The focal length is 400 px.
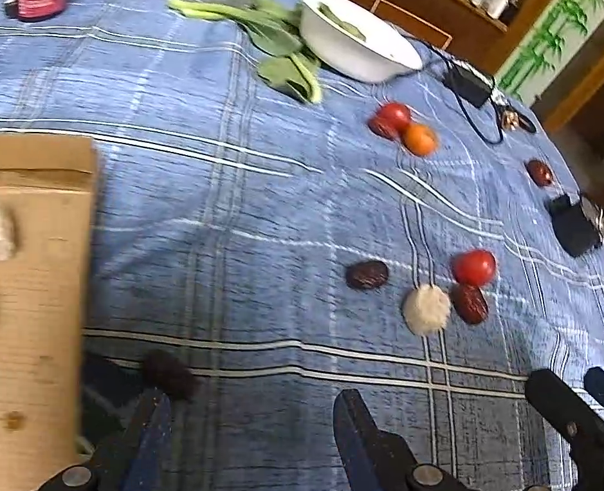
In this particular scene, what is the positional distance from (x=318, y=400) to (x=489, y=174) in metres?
0.292

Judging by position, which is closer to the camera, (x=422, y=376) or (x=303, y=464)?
(x=303, y=464)

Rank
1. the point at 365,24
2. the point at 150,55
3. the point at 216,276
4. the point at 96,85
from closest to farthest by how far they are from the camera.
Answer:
the point at 216,276 → the point at 96,85 → the point at 150,55 → the point at 365,24

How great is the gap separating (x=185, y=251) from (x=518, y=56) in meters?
1.161

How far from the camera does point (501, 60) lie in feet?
2.815

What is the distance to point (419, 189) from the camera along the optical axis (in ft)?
1.050

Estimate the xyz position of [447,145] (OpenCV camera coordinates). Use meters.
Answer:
(0.151, -0.105, 0.380)

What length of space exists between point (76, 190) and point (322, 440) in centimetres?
19.7

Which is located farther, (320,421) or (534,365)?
(534,365)

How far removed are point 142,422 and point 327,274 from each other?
0.534 feet

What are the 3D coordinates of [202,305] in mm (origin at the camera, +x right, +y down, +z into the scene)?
(-51, 31, 199)

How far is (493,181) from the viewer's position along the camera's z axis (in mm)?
360

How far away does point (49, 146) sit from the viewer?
0.177m

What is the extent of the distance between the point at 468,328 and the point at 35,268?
28.2 cm

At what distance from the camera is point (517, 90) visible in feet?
3.347

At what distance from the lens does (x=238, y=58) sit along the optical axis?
334 mm

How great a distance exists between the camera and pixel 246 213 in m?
0.241

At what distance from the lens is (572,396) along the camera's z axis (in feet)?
0.458

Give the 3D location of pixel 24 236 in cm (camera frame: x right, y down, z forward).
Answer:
(-14.8, -0.9, 17.6)

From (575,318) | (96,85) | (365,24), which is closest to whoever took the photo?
(96,85)

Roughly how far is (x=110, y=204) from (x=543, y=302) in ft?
1.230

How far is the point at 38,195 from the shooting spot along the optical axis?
0.193 meters

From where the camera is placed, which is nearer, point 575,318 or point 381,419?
point 381,419
